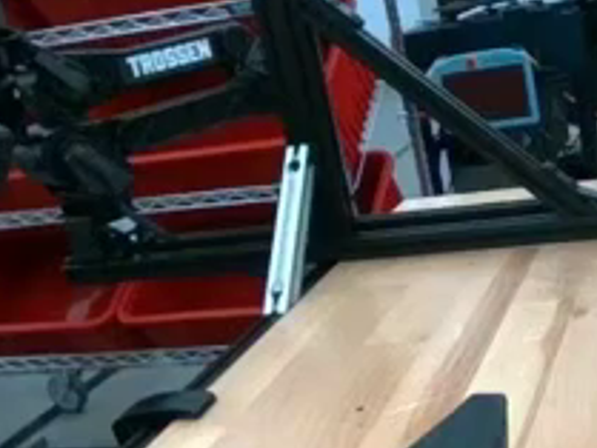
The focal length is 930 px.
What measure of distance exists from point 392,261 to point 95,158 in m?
0.306

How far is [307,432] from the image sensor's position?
0.532 metres

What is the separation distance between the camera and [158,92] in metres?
1.011

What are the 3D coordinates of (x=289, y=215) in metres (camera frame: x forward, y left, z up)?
(0.786, 0.003, 0.006)

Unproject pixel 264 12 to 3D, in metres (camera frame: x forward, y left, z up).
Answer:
(0.788, 0.022, 0.171)

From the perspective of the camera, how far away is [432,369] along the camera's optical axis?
0.569 metres

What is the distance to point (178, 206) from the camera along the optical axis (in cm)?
204.2

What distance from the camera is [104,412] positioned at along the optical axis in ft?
9.879

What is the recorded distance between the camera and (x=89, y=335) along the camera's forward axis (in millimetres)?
2315

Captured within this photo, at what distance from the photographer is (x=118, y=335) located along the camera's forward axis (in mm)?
2286

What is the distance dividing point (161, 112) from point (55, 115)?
0.093 metres

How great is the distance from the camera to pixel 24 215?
91.51 inches

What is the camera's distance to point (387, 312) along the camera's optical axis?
0.694 meters

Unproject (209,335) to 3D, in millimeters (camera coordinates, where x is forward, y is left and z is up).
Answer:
(2173, 184, -253)

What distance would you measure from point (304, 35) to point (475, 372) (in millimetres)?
357
